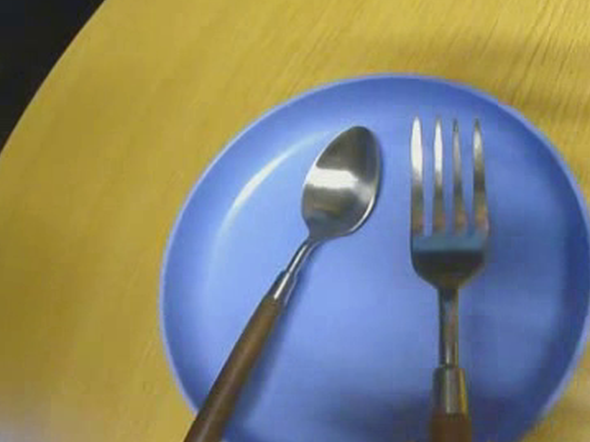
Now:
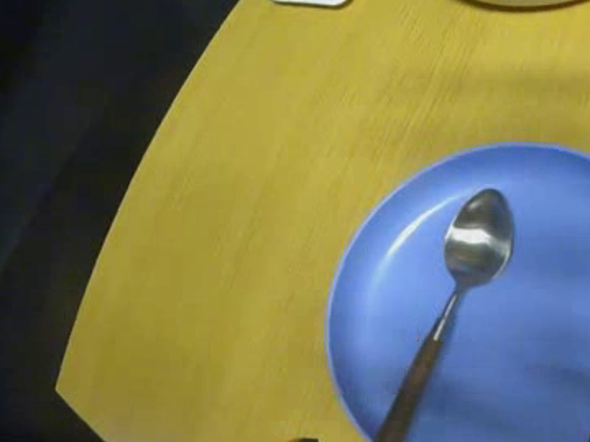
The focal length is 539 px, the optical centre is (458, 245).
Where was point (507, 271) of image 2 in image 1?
[370, 222]
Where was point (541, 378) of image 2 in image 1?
[400, 351]
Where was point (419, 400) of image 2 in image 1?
[254, 369]
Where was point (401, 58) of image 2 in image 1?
out of view
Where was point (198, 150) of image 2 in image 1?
[80, 93]
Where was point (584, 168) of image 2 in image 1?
[470, 106]
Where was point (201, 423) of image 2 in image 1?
[51, 388]
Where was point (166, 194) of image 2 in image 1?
[44, 139]
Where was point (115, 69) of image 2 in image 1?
[33, 20]
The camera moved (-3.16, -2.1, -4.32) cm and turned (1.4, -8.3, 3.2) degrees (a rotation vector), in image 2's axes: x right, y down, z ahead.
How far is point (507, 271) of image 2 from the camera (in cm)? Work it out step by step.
Match in image 1: (370, 222)
Lens distortion: small
Without the rotation = (370, 222) rotated by (-1.4, 8.3, -3.2) degrees = (448, 238)
Disparity in x = 448 - 507 = -59 px
Pixels from centre = 448 - 458 = -10 px
Depth = (focal length * move right - pixels from centre * move ahead) / disparity = (539 * (-3.16) - (-10) * (-4.32)) / (-59) = (-1703.24 - 43.2) / (-59) = -1746.44 / (-59) = 29.6 cm
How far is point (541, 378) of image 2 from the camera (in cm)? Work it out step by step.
Match in image 1: (400, 351)
Lens distortion: too large to triangulate
Estimated depth ≈ 26.7 cm
